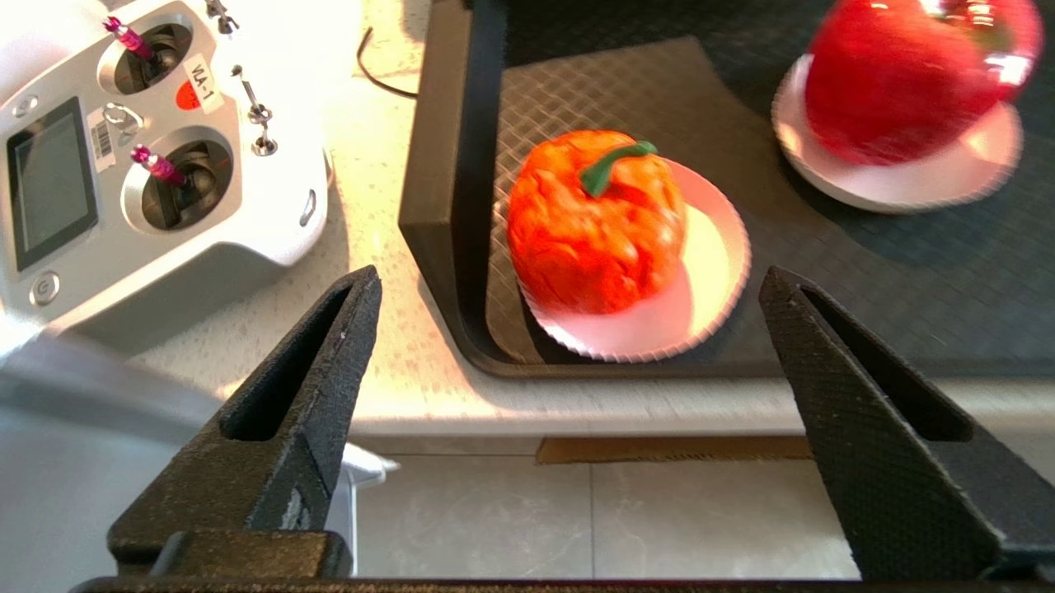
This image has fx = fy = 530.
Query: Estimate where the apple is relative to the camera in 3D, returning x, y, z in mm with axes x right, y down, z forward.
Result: 142, -86, 189
